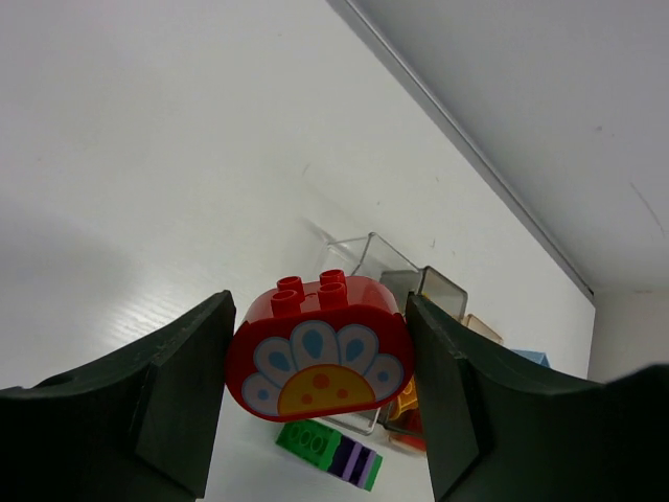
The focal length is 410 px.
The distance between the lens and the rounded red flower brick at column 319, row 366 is 12.9 cm.
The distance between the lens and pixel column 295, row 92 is 39.8 cm.
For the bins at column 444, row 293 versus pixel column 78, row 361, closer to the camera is pixel column 78, row 361.
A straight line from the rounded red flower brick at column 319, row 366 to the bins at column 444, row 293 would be 35.4 cm long.
